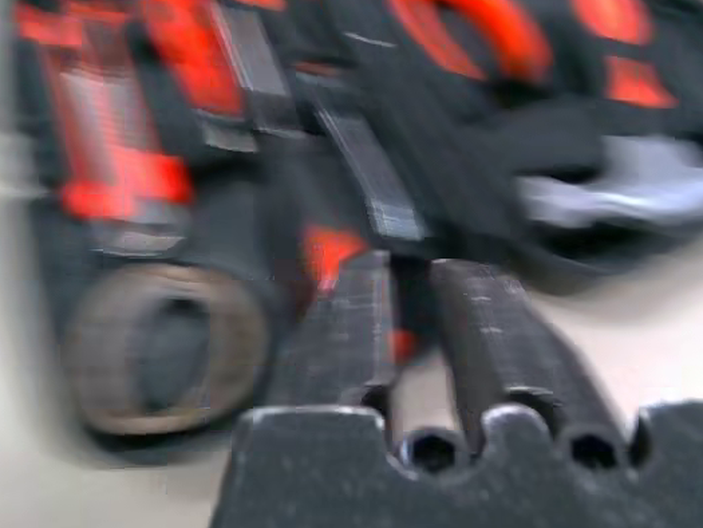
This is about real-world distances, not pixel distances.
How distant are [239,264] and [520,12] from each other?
0.162m

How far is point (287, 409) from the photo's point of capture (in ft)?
0.200

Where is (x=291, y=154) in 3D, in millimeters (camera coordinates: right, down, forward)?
(-22, -41, 198)

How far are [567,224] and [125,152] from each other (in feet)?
0.533

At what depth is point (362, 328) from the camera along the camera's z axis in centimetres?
7.4

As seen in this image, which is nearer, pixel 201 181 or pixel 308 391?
pixel 308 391

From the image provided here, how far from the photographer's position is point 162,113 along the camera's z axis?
210 mm

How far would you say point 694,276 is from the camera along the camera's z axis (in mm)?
193

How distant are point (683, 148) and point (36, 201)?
0.240m

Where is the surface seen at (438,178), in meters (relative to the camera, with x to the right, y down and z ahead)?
(0.032, -0.031, 0.191)

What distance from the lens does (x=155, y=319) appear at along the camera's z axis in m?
0.171

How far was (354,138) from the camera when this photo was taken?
7.95 inches

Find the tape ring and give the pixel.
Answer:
[154,339]

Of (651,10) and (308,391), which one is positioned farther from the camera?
(651,10)

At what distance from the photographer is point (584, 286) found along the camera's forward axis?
0.179m

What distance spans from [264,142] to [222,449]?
111 millimetres

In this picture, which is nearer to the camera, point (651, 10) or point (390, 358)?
point (390, 358)

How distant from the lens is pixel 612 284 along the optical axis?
0.191 m
